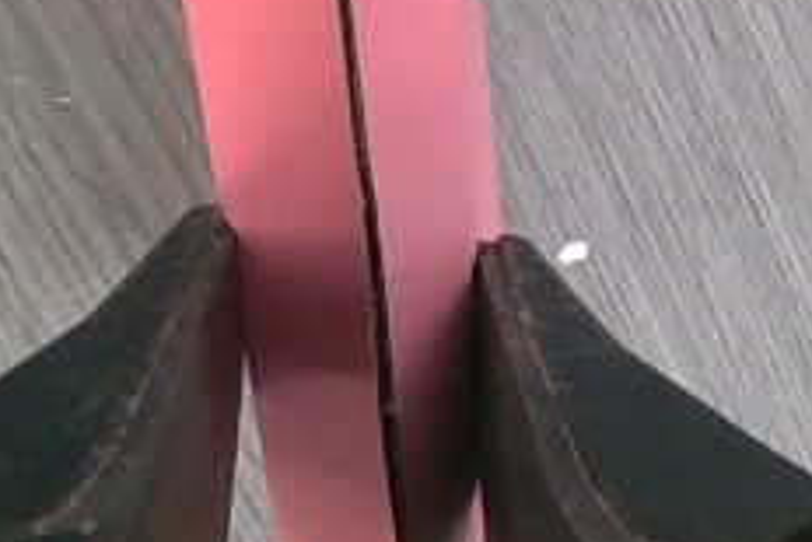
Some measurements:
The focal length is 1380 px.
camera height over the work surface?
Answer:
21.7 centimetres.
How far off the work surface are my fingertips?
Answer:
7.6 centimetres.
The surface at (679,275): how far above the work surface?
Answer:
0.0 centimetres.
